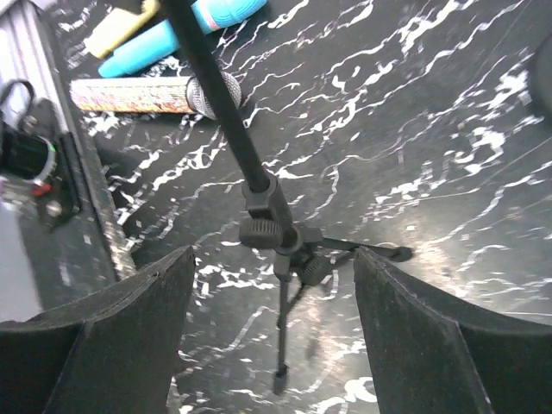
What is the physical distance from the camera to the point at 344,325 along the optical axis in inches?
12.12

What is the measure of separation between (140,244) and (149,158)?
0.106 m

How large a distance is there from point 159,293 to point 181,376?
0.297 meters

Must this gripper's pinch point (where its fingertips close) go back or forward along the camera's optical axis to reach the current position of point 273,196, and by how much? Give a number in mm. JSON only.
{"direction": "forward", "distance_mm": 20}

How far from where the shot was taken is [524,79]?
290mm

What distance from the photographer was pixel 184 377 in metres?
0.354

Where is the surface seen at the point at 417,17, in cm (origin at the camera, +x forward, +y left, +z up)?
(33.0, -13.9, 19.0)

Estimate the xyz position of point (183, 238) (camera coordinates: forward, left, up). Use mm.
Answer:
(381, 105, -32)

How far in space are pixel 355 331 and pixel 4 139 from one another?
456 millimetres

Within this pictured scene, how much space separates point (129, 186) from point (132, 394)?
37.1 cm

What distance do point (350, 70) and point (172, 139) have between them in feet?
0.720

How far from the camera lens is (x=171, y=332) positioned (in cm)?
11.8

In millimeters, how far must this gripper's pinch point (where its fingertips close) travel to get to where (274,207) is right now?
31

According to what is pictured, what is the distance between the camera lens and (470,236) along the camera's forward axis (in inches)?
11.22

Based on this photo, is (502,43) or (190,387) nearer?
(502,43)

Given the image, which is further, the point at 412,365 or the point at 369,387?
the point at 369,387

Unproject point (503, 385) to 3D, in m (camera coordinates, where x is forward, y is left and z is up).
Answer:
(0.056, -0.038, -0.029)

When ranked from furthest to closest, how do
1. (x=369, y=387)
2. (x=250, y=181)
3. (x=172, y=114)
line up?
(x=172, y=114) → (x=369, y=387) → (x=250, y=181)

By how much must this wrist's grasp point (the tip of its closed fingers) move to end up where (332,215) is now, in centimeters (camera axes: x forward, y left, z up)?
(17.9, -5.6, 1.5)

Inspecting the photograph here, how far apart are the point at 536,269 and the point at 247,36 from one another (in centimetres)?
37.1

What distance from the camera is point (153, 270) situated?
0.368ft

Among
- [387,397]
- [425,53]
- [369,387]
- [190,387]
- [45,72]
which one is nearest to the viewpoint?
[387,397]

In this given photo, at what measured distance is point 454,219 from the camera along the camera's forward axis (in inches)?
11.46

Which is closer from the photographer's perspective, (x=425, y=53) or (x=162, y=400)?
(x=162, y=400)

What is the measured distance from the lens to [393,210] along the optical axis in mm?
309

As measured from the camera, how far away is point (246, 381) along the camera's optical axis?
33.0 centimetres

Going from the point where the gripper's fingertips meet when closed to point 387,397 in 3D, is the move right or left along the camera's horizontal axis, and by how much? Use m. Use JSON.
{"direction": "right", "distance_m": 0.036}
